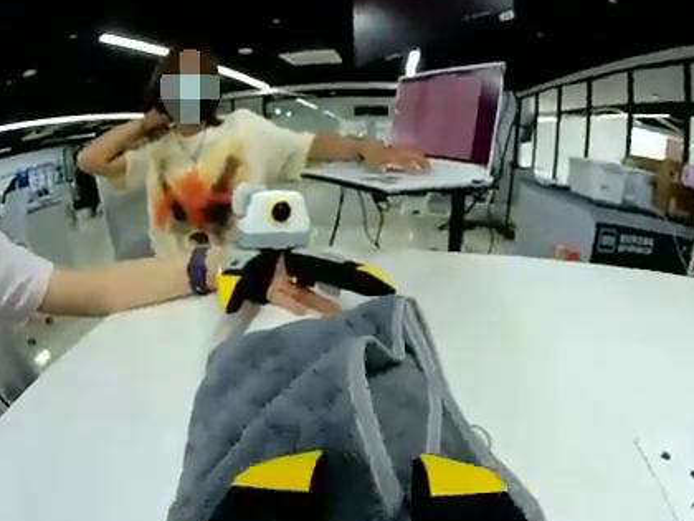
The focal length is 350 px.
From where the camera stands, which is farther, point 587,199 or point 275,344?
point 587,199

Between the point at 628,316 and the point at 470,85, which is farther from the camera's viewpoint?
the point at 470,85

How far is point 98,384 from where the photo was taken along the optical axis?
264mm

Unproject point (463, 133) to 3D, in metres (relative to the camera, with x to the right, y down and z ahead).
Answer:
(0.242, -0.275, 0.680)

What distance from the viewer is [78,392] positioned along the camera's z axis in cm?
24.8

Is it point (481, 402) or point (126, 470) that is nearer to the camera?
point (126, 470)

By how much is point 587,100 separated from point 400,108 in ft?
16.350

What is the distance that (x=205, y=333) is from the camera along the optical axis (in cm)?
36.3

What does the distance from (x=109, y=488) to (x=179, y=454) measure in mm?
62

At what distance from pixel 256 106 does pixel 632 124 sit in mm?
5823

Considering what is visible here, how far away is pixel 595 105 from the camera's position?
3.744 meters

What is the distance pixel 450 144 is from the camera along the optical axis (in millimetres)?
716

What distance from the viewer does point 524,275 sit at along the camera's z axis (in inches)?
20.40

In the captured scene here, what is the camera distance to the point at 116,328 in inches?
14.61

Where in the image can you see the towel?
(309, 396)

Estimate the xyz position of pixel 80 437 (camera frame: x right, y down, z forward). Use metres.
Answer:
(-0.223, 0.135, 0.196)

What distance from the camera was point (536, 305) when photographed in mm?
413

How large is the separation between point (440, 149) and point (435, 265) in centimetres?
32.5
